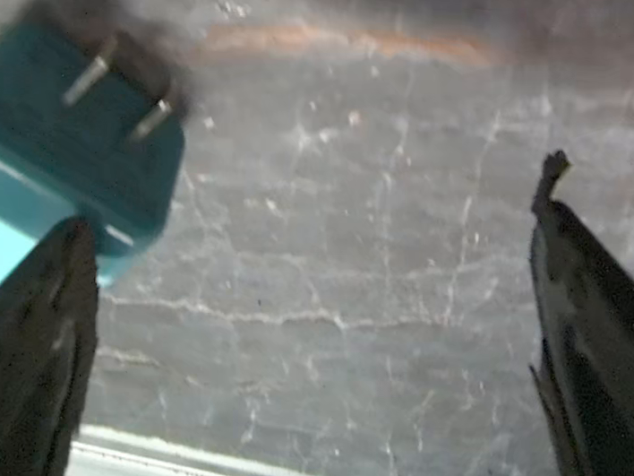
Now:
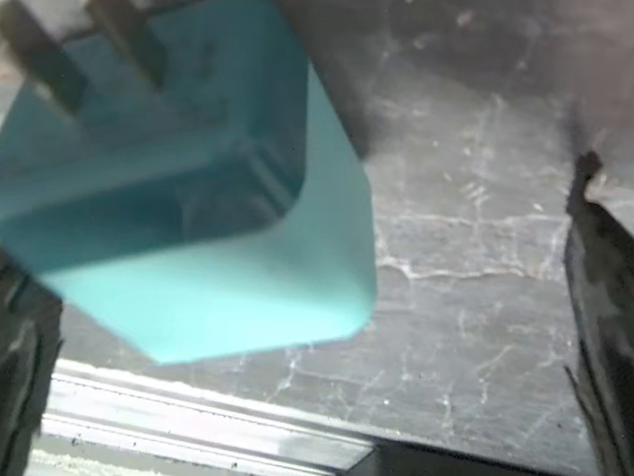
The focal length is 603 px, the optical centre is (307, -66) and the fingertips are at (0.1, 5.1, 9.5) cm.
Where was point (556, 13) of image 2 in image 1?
[417, 114]
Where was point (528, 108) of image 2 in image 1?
[410, 183]
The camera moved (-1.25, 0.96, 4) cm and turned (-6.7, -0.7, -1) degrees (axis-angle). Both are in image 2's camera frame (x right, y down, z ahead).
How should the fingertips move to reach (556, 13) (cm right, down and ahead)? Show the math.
In image 1: (417, 114)
Lens distortion: small
Without the rotation = (417, 114) rotated by (6.7, 0.7, 1) degrees = (419, 42)
Parallax in x = 419 − 556 = -137 px
Pixels from centre = 419 − 307 = 112 px
Depth = (focal length × move right − pixels from centre × move ahead) ÷ parallax = (603 × (-1.25) − 112 × 4) ÷ (-137) = (-753.75 − 448) ÷ (-137) = -1201.75 ÷ (-137) = 8.8 cm
Right of the camera = (x − centre x) × depth ÷ focal length = (556 − 307) × 8.8 ÷ 603 = 3.6 cm
Down from the camera = (y − centre y) × depth ÷ focal length = (13 − (-66)) × 8.8 ÷ 603 = 1.2 cm
From the fingertips = (right, down, depth) − fingertips = (3.6, 1.2, 8.8) − (0.1, 5.1, 9.5) = (3.5, -3.9, -0.7) cm
If I closed now, would that point be between the fingertips? no
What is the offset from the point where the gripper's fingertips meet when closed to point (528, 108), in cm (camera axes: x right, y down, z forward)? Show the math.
In image 1: (410, 183)
Lens distortion: small
Without the rotation = (410, 183) rotated by (6.7, 0.7, 1) degrees = (410, 106)
Parallax in x = 410 − 528 = -118 px
Pixels from centre = 410 − 307 = 103 px
Depth = (focal length × move right − pixels from centre × move ahead) ÷ parallax = (603 × (-1.25) − 103 × 4) ÷ (-118) = (-753.75 − 412) ÷ (-118) = -1165.75 ÷ (-118) = 9.9 cm
Right of the camera ≈ 3.7 cm
Down from the camera ≈ 2.7 cm
From the fingertips = (right, down, depth) − fingertips = (3.7, 2.7, 9.9) − (0.1, 5.1, 9.5) = (3.6, -2.4, 0.4) cm
If I closed now, would that point be between the fingertips? no
